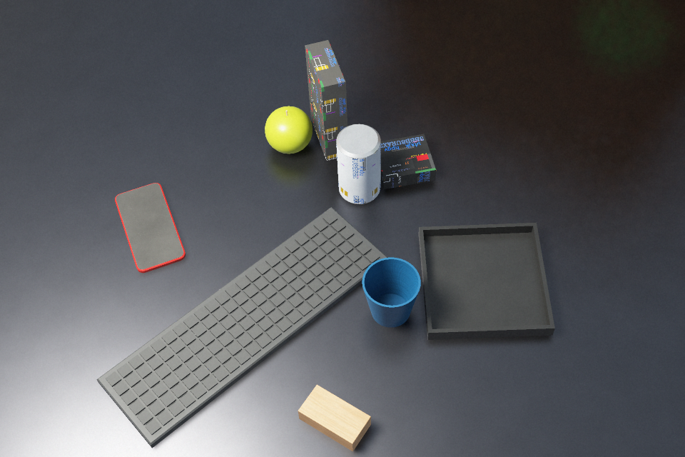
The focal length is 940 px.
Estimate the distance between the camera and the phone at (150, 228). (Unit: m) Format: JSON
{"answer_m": 1.5}
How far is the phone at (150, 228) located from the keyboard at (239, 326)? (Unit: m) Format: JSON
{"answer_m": 0.2}
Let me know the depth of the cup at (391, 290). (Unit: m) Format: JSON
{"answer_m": 1.4}
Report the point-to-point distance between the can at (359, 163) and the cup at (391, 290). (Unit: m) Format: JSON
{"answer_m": 0.2}
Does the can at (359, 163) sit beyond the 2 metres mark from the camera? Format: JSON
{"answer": false}
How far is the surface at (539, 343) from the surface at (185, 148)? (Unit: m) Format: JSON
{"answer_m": 0.7}
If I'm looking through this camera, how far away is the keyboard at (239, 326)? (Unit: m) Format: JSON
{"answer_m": 1.3}
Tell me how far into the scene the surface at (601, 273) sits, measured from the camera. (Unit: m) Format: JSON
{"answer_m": 1.4}
